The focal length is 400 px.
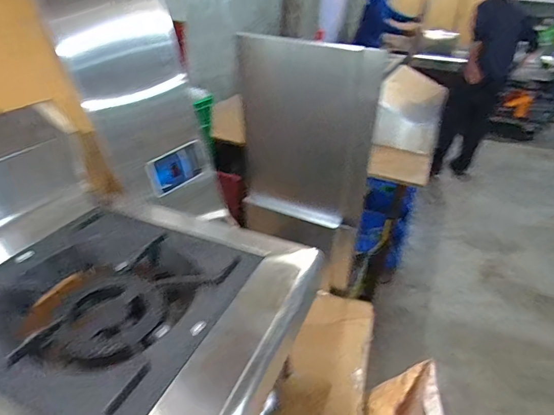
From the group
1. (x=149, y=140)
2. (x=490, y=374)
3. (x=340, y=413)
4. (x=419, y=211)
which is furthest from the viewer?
(x=419, y=211)

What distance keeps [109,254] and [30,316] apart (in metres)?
0.12

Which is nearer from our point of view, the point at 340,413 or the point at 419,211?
the point at 340,413

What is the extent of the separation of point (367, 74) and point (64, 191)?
0.62 m

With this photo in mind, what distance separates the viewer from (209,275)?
1.663ft

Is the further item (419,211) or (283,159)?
(419,211)

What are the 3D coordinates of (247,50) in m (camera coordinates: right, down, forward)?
(-0.066, -0.354, 0.894)

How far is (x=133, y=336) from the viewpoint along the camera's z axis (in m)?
0.47

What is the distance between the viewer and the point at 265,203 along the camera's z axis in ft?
3.65

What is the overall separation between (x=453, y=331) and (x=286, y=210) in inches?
55.79

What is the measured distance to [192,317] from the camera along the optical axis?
18.34 inches

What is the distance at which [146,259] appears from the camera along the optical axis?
1.829ft

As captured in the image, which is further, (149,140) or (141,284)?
(149,140)

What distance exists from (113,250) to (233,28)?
6.572 feet

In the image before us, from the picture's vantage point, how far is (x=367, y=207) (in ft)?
6.48

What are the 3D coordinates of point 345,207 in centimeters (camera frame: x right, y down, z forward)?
(17.7, 0.1, 102.6)

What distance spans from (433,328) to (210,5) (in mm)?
2067

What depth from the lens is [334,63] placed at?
81.9 centimetres

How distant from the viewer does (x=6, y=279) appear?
0.47m

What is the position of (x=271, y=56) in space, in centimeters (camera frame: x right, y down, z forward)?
(-1.3, -33.4, 88.2)

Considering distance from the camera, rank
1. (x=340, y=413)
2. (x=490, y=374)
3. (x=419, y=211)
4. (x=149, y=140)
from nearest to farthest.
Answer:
(x=149, y=140)
(x=340, y=413)
(x=490, y=374)
(x=419, y=211)

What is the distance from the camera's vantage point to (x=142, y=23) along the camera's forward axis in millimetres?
698

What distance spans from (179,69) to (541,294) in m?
2.25
